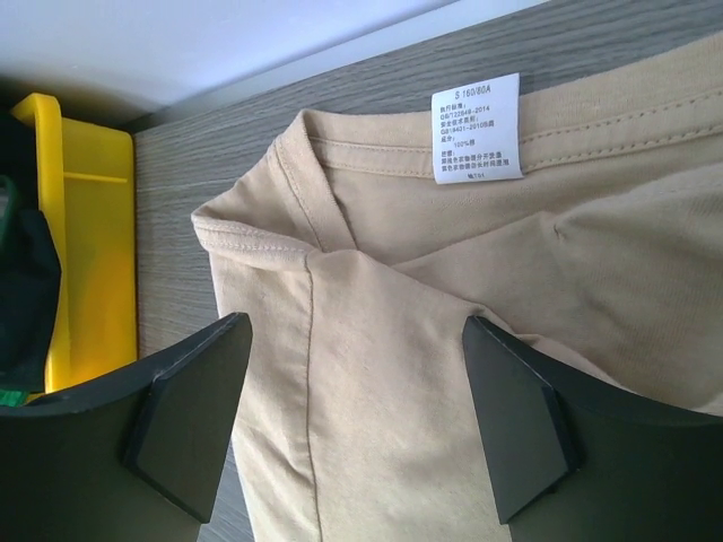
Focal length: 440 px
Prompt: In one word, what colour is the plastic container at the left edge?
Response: Yellow

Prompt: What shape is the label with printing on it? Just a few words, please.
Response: Roughly rectangular

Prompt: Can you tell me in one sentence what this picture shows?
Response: A gripper with two dark jaws is over a tan garment with a white printed label, lying on a grey wood-grain surface beside a yellow container.

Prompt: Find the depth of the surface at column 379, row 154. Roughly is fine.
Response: 17 cm

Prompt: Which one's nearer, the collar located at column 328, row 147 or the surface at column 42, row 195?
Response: the collar located at column 328, row 147

